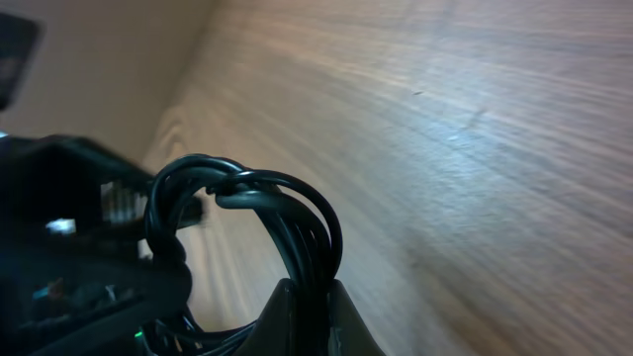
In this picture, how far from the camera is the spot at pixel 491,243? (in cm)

15.7

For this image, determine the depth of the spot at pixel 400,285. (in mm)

186

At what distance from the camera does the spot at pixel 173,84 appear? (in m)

0.759

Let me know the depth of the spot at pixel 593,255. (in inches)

5.0

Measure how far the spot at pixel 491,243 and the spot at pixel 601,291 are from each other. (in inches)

1.7

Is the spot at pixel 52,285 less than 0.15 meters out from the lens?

Yes

